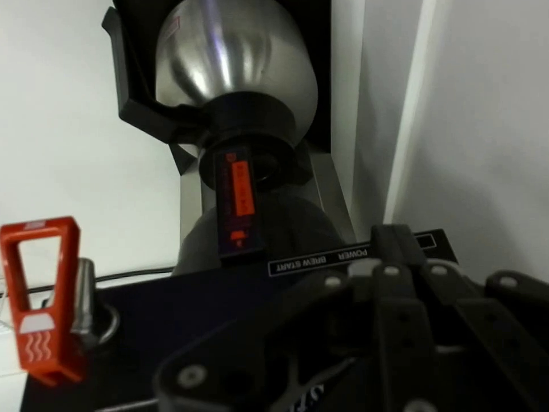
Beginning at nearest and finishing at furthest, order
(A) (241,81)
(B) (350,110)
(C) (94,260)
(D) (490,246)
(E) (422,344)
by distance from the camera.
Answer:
(E) (422,344) < (D) (490,246) < (A) (241,81) < (B) (350,110) < (C) (94,260)

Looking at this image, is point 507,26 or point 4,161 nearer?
point 507,26

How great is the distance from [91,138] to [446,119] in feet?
1.47

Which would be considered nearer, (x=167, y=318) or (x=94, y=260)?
(x=167, y=318)

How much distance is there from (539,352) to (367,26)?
0.46m

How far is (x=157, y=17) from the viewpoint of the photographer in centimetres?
44.0

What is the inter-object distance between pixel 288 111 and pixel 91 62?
0.803 feet

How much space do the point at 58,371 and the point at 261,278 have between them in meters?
0.09

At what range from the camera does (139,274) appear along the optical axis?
0.85m

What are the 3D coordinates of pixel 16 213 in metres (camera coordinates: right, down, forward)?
(-0.387, 0.011, 0.673)

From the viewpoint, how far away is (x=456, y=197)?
350 millimetres

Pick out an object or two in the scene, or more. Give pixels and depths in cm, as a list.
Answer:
- red tap handle (53, 309): 16.5 cm

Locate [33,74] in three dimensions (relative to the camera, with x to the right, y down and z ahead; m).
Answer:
(-0.267, -0.146, 0.496)

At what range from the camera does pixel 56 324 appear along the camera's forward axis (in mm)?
163

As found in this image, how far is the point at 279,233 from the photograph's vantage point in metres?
0.29

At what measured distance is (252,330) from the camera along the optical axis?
0.10 meters

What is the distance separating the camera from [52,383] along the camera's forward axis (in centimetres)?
17.4

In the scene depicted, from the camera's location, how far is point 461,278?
0.394 ft
